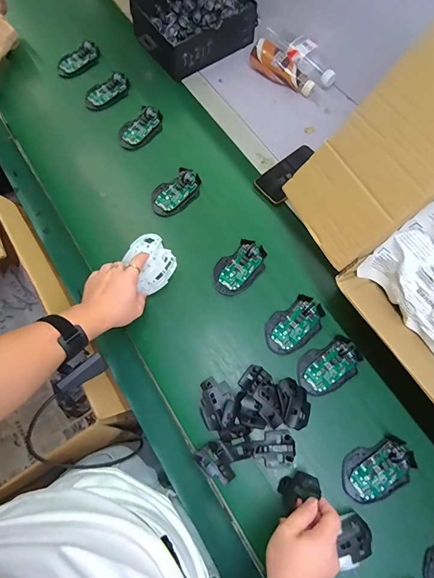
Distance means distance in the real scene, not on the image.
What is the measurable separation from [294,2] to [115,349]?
3.774 ft

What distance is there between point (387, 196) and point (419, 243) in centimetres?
10.3

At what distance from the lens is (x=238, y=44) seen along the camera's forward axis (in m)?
0.81

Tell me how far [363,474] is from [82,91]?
3.176 feet

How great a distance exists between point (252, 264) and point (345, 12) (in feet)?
3.15

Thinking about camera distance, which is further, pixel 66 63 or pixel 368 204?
pixel 66 63

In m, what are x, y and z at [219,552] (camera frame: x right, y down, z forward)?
(0.003, 0.387, 0.500)

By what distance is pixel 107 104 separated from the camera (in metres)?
0.78

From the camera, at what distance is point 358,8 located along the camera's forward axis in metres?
1.03

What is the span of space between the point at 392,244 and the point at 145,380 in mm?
455

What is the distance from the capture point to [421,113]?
417mm

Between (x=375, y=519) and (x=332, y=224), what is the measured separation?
0.46 m

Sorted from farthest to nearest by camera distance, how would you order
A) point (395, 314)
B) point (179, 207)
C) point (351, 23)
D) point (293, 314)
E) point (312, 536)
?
point (351, 23)
point (179, 207)
point (293, 314)
point (395, 314)
point (312, 536)

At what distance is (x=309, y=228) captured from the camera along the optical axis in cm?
52.3

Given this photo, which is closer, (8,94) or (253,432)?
(253,432)

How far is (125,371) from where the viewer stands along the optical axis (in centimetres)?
59.4

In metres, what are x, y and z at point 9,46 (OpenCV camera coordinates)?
(-0.485, -0.567, 0.797)

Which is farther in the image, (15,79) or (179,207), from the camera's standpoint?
(15,79)

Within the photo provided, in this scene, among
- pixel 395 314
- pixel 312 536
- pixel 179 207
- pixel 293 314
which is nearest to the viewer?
pixel 312 536

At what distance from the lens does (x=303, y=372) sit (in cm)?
57.6

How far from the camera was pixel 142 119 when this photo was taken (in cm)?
75.4

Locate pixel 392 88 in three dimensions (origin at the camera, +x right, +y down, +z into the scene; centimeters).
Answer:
(22.5, -25.7, 43.6)

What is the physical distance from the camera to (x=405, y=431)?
0.58 metres
